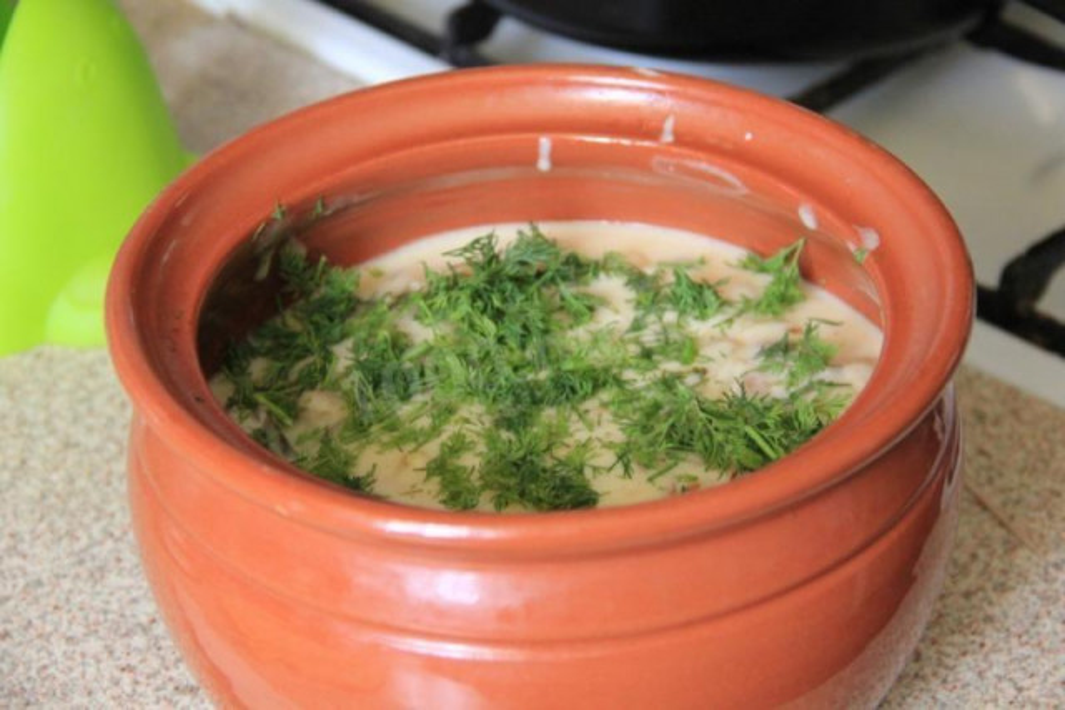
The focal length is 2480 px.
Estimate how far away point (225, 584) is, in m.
0.608
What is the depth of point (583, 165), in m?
0.721
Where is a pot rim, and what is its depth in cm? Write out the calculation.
Position in the image: (539, 524)
Opposite edges: (113, 358), (965, 338)
Apparent span = √((965 − 113)² + (358 − 338)²) = 852 px
Physical span ≈ 20.0 cm
Depth = focal length × physical span ÷ apparent span = 2480 × 20.0 ÷ 852 = 58.2 cm
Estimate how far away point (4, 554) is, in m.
0.773
